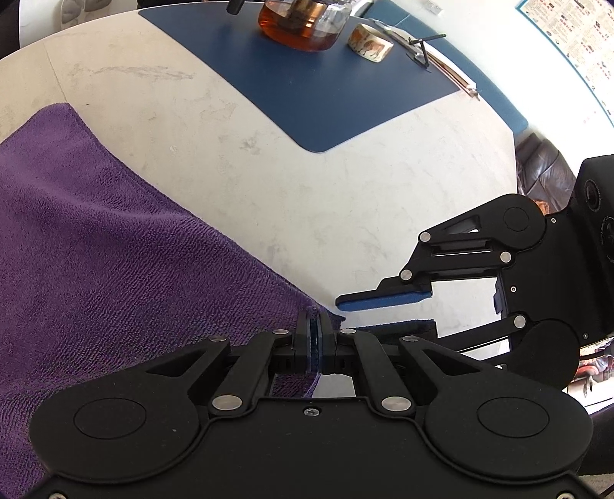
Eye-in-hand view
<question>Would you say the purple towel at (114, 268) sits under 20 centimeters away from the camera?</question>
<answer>yes</answer>
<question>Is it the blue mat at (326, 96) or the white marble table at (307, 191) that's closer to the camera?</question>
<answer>white marble table</answer>
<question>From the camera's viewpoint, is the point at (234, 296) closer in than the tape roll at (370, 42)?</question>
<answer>yes</answer>
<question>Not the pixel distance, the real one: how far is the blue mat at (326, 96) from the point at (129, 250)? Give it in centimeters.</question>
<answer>28.1</answer>
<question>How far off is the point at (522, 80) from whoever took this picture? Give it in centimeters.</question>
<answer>141.9</answer>
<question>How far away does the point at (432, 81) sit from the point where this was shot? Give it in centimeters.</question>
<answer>59.6</answer>
